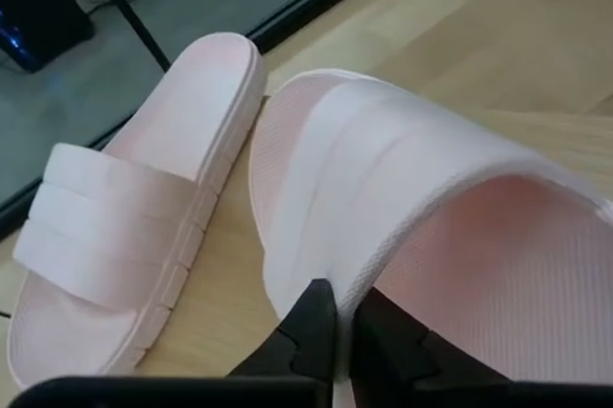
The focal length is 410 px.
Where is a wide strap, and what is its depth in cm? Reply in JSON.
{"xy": [142, 189], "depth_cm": 21.5}
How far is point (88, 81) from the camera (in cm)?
218.8
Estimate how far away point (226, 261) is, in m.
0.240
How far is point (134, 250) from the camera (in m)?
0.213
